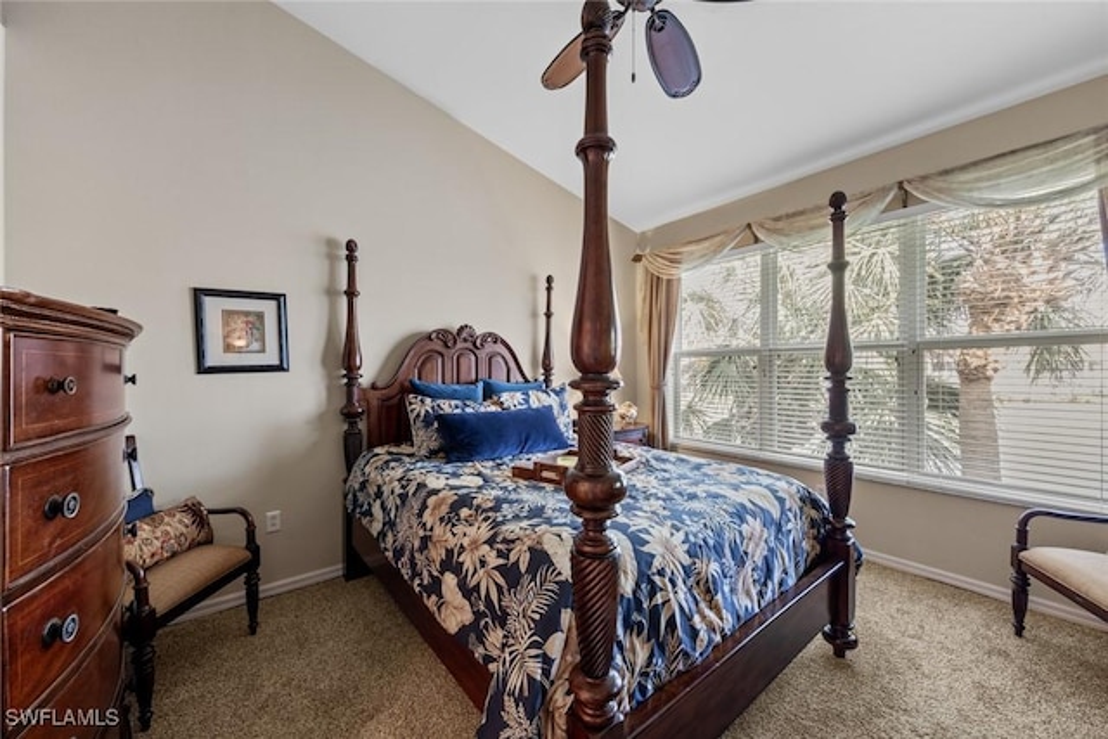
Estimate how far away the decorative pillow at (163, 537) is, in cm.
191.9
